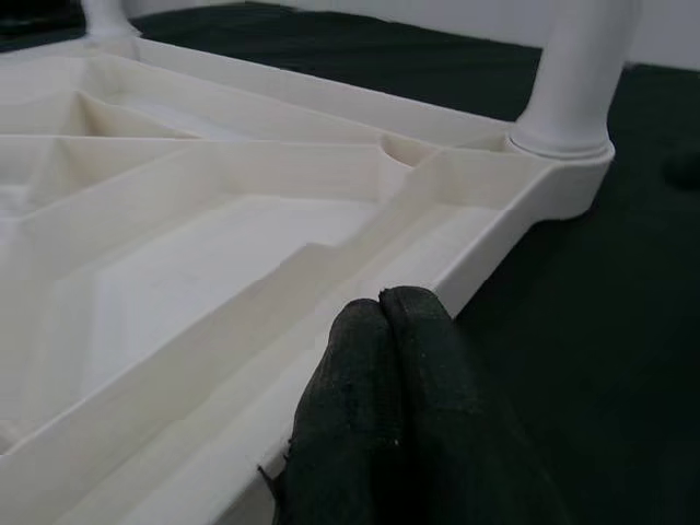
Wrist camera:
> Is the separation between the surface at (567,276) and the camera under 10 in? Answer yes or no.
Yes.
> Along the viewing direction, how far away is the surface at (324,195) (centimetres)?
Around 24.3 cm.
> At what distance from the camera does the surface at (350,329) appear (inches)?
Around 3.1 in.
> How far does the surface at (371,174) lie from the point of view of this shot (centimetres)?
Around 23.6 cm.
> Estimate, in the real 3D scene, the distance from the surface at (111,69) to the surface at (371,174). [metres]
Around 0.291 m.
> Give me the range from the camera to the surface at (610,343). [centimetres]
Around 17.4 cm.
